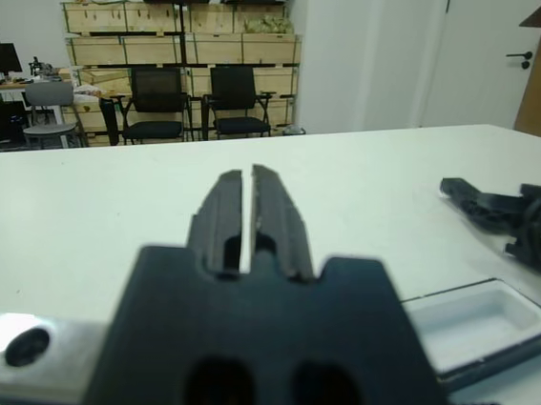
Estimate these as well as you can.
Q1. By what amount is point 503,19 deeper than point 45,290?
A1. 197.3 centimeters

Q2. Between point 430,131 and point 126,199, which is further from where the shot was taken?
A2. Point 430,131

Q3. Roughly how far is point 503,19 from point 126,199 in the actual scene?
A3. 298.0 centimeters

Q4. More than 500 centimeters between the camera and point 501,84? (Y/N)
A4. N

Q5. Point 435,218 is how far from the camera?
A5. 34.0 centimeters

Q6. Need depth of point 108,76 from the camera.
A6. 245.5 centimeters

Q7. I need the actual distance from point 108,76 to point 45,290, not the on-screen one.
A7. 288.4 centimeters

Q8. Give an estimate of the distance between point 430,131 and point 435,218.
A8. 53.2 centimeters

